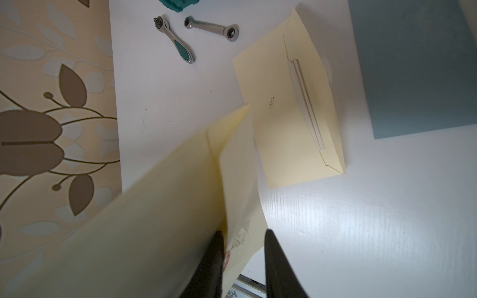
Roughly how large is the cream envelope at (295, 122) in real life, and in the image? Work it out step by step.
Real size ~ 21.9 cm
Edges: (269, 32), (312, 179)
Apparent size = sqrt((312 - 269)**2 + (179 - 32)**2) = 153 px
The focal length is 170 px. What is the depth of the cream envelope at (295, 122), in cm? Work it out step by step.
Distance from the camera = focal length * real size / apparent size = 170 * 21.9 / 153 = 24.3 cm
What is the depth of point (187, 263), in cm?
9.1
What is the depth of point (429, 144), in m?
0.178
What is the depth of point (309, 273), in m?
0.248
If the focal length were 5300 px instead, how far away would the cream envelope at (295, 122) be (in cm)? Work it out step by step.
Distance from the camera = focal length * real size / apparent size = 5300 * 21.9 / 153 = 758.6 cm
